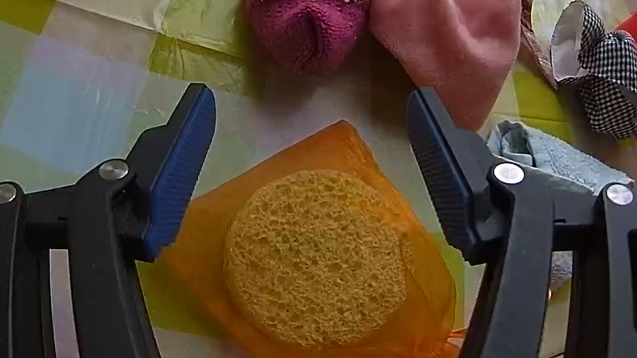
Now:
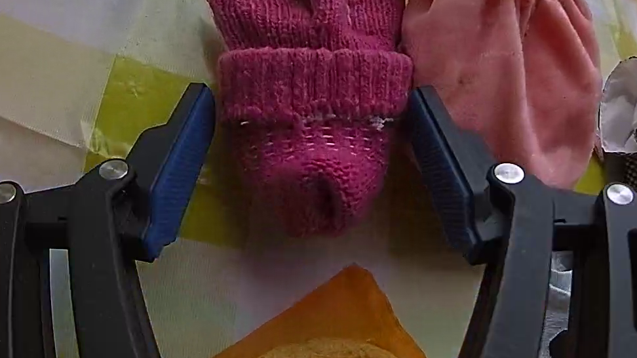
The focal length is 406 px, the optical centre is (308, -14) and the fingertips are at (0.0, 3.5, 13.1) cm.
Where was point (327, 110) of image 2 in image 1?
out of view
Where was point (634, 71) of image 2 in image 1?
[574, 14]
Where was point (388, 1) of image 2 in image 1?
out of view
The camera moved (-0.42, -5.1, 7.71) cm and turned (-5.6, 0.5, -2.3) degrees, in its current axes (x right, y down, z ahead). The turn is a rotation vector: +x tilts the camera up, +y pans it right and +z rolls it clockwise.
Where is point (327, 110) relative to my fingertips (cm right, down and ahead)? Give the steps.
Same point in image 1: out of view, so can't triangulate
Depth by eye ≈ 10.7 cm
Right of the camera = (x - centre x) × depth / focal length = (327 - 308) × 10.7 / 406 = 0.5 cm
Down from the camera = (y - centre y) × depth / focal length = (110 - (-14)) × 10.7 / 406 = 3.3 cm
From the fingertips = (right, down, depth) - fingertips = (0.5, 3.3, 10.7) - (0.0, 3.5, 13.1) = (0.5, -0.2, -2.4) cm
Would the fingertips close on that exact spot? yes
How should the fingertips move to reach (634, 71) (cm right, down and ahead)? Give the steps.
Same point in image 1: (574, 14)
Lens distortion: too large to triangulate
Depth by eye ≈ 18.9 cm
Right of the camera ≈ 20.4 cm
Down from the camera ≈ 5.3 cm
From the fingertips = (right, down, depth) - fingertips = (20.4, 5.3, 18.9) - (0.0, 3.5, 13.1) = (20.4, 1.8, 5.8) cm
Would the fingertips close on that exact spot? no
